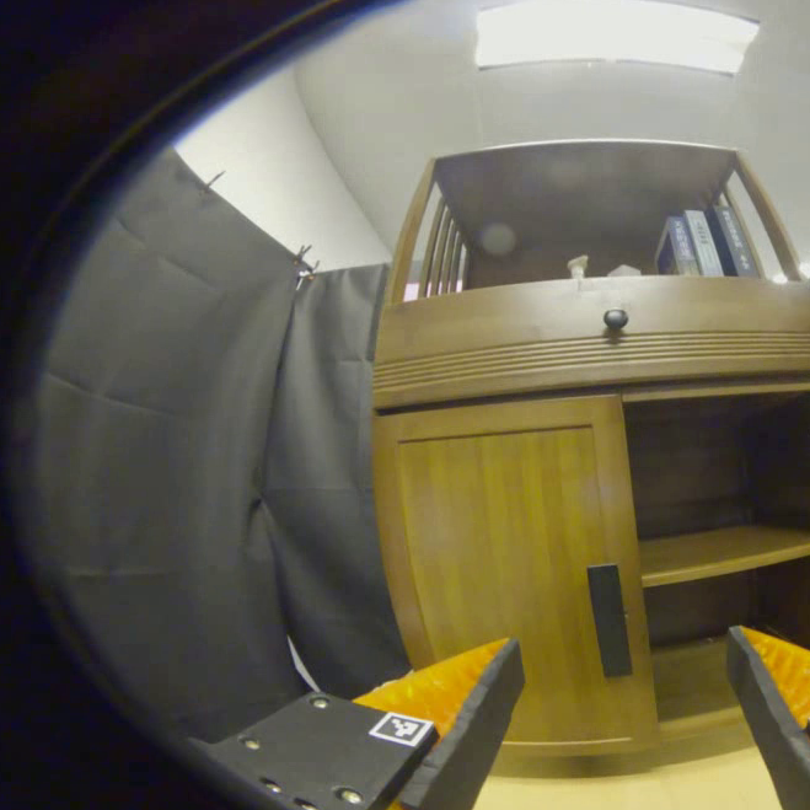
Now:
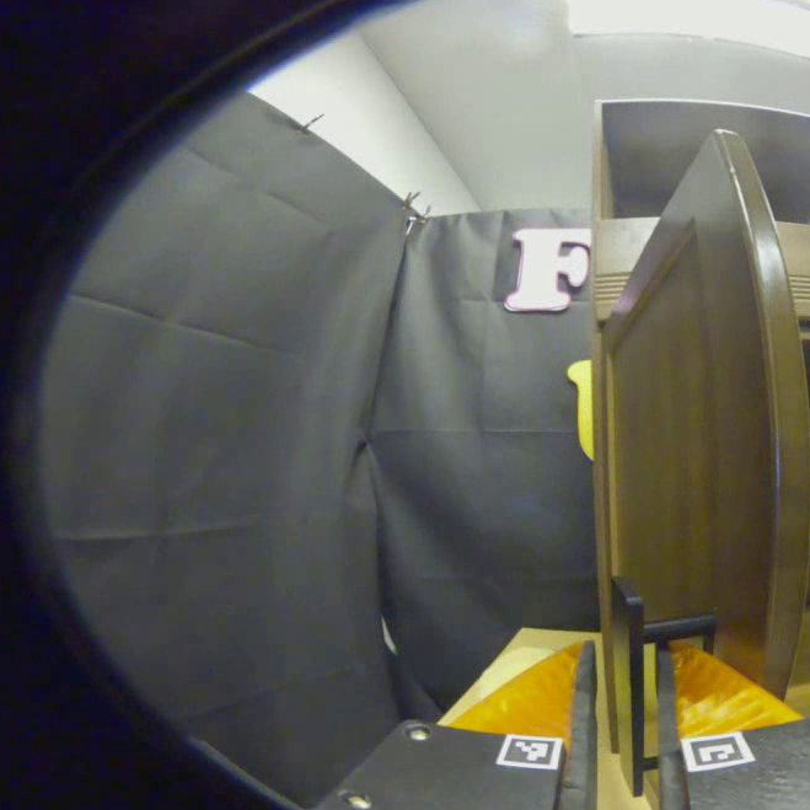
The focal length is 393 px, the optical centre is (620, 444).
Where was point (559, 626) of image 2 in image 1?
hidden
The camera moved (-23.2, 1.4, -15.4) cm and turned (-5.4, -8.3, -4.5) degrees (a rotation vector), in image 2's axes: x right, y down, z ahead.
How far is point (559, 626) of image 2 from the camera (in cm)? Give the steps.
Match in image 1: hidden, so can't triangulate
Depth ≈ 101.0 cm
